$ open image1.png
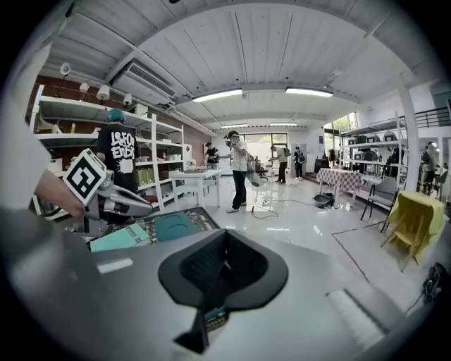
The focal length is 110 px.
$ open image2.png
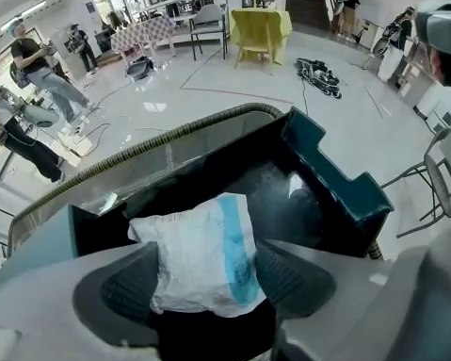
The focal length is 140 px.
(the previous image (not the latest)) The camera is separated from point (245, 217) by 6 feet.
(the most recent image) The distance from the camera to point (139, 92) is 5 feet.
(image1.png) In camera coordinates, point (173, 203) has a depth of 8 feet.
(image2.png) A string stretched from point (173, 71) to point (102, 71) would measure 9 feet.
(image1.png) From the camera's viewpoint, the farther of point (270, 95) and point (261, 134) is point (261, 134).
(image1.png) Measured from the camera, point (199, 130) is 15 feet away.
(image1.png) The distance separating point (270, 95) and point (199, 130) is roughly 11 feet.
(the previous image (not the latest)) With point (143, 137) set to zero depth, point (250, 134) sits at 10 feet.
